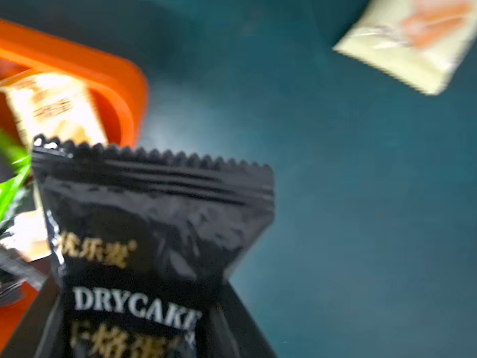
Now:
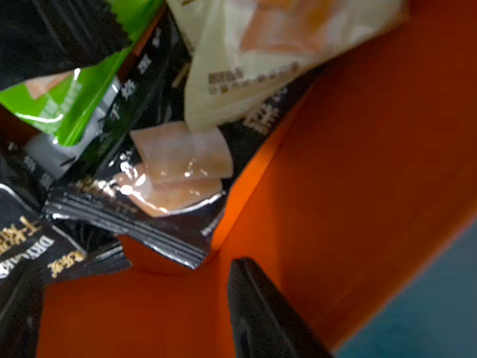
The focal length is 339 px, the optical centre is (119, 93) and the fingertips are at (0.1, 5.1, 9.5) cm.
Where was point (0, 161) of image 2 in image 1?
out of view
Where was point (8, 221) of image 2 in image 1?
out of view
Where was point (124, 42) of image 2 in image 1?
[16, 172]
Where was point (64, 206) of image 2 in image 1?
out of view
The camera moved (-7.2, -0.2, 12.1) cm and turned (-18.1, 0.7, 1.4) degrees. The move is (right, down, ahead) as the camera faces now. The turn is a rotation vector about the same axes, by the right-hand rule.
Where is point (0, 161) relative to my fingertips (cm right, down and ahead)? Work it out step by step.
Same point in image 1: out of view, so can't triangulate
Depth by eye ≈ 10.2 cm
Right of the camera = (x − centre x) × depth / focal length = (0 − 119) × 10.2 / 339 = -3.6 cm
Down from the camera = (y − centre y) × depth / focal length = (161 − 93) × 10.2 / 339 = 2.0 cm
From the fingertips = (right, down, depth) − fingertips = (-3.6, 2.0, 10.2) − (0.1, 5.1, 9.5) = (-3.7, -3.1, 0.7) cm
Would closing now pinch that exact spot? no
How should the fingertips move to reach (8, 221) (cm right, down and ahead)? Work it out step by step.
Same point in image 1: out of view, so can't triangulate
Depth by eye ≈ 10.8 cm
Right of the camera ≈ -3.5 cm
Down from the camera ≈ 3.8 cm
From the fingertips = (right, down, depth) − fingertips = (-3.5, 3.8, 10.8) − (0.1, 5.1, 9.5) = (-3.6, -1.3, 1.3) cm
Would closing now pinch that exact spot? no
